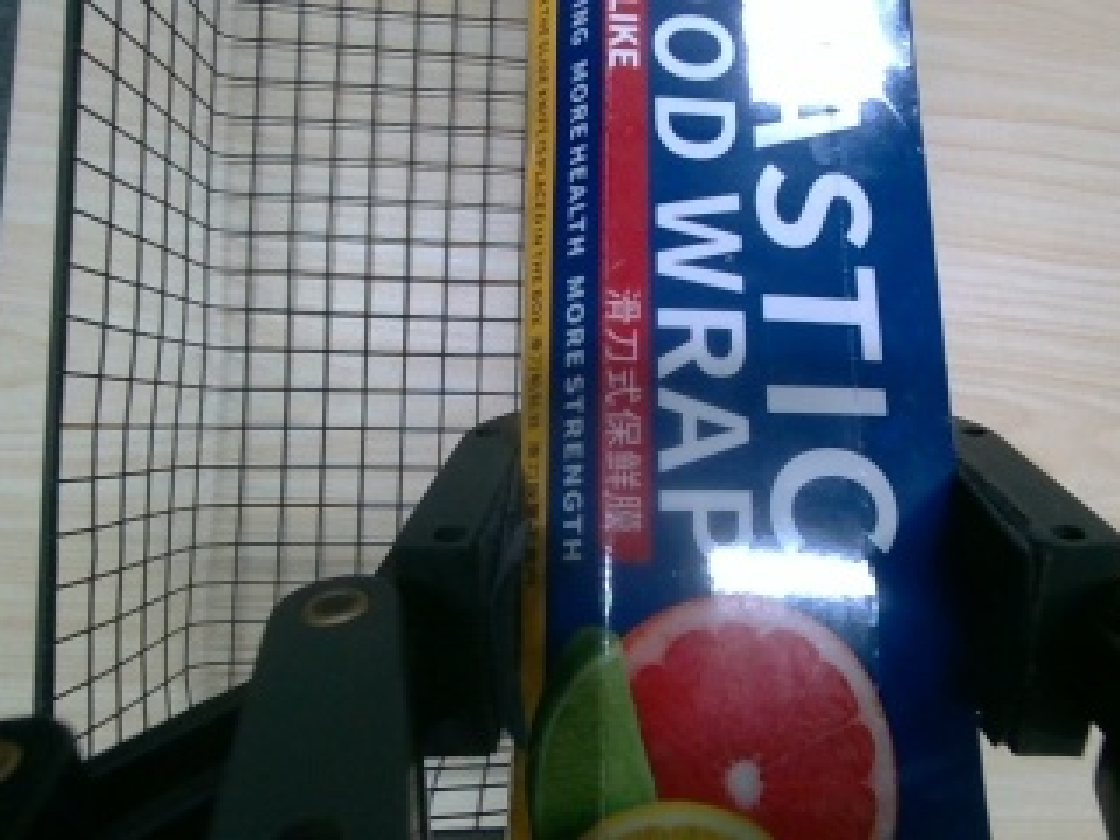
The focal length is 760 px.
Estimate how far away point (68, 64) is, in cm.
18.0
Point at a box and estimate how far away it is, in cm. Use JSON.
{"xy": [754, 712], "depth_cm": 7.7}
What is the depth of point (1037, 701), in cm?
7.6
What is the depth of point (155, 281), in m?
0.25
